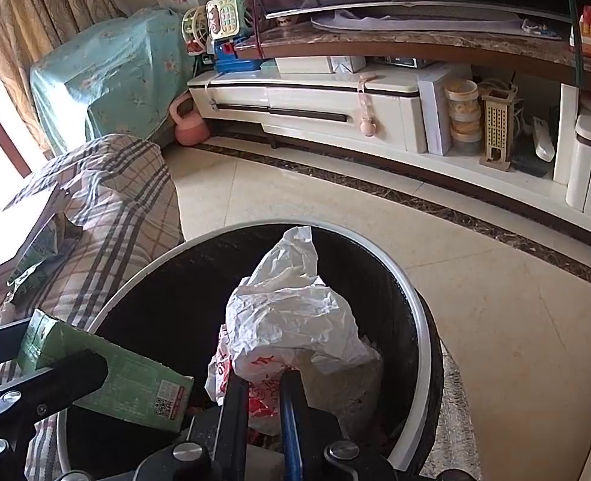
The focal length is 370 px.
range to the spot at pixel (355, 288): 219 mm.
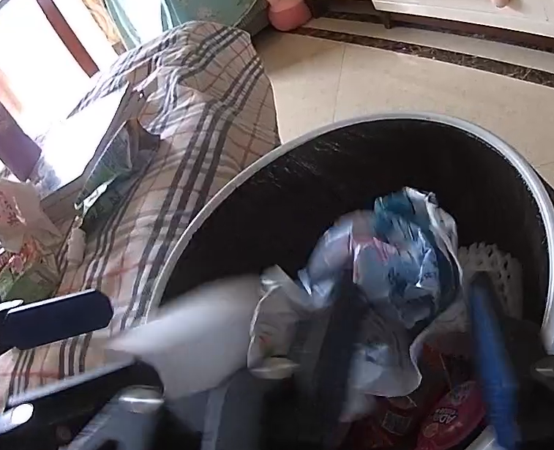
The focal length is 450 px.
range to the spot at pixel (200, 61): 572 mm.
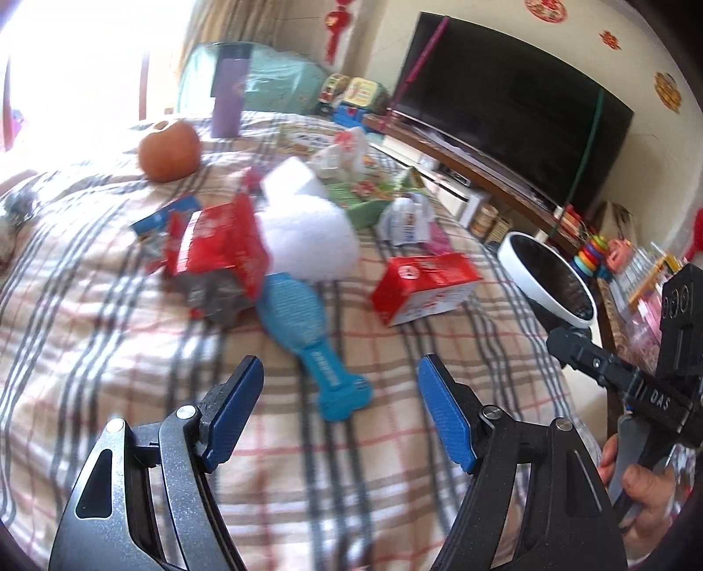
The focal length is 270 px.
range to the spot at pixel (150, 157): 246 mm.
